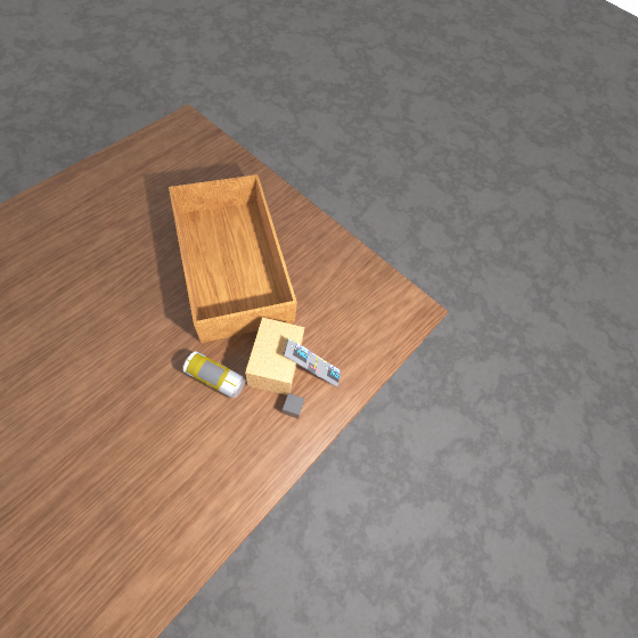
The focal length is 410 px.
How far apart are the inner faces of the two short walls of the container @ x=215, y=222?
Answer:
~0.382 meters
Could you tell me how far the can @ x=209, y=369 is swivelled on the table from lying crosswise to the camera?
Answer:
~27 degrees
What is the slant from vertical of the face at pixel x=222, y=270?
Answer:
~90 degrees
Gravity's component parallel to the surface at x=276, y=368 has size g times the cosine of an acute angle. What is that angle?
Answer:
~90 degrees
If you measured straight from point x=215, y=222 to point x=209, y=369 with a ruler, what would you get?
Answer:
~0.441 meters
